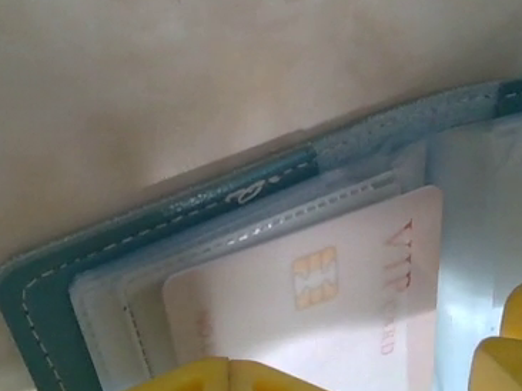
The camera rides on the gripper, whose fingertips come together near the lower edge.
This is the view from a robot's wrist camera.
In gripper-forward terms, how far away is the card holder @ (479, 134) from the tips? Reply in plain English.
The remaining forward travel before the fingers are even with the card holder @ (479, 134) is 3.5 centimetres.
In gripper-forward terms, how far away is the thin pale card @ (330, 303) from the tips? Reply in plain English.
The remaining forward travel before the fingers are even with the thin pale card @ (330, 303) is 1.7 centimetres.
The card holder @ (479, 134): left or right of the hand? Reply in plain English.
To line up with the card holder @ (479, 134), the gripper must shift right.
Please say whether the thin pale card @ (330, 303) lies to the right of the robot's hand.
Yes
